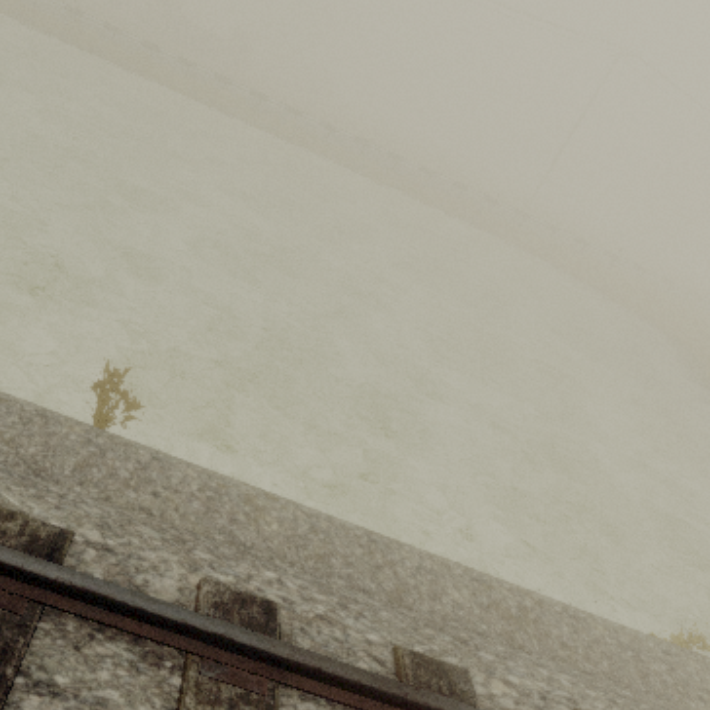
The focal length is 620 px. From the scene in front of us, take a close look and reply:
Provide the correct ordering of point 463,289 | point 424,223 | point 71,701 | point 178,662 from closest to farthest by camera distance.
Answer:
point 71,701 < point 178,662 < point 463,289 < point 424,223

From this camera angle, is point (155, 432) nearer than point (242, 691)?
No

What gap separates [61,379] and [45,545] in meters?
4.01

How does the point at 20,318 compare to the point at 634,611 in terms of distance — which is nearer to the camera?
the point at 20,318

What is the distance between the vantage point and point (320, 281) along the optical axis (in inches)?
577

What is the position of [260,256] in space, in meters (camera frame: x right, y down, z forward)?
(-2.26, -2.31, 14.29)

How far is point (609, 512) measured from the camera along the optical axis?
432 inches

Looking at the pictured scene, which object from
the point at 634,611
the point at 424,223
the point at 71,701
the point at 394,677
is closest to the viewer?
the point at 71,701

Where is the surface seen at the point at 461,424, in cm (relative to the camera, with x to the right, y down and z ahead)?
(176, 119, 1138)

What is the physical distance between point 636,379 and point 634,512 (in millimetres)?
8579

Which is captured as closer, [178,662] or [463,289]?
[178,662]

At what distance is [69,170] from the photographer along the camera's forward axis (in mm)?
13361

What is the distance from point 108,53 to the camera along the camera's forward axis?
26883mm

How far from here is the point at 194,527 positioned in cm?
456

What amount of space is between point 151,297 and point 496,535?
6.34 metres

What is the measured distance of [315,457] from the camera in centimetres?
836

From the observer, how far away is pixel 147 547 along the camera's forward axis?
13.1 feet

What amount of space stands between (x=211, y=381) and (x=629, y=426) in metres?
10.5

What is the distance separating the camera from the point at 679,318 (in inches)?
1169

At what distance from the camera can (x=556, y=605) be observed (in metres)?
6.15

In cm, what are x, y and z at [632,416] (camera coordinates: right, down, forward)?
(638, 141, 1600)

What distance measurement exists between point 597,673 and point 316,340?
7314mm
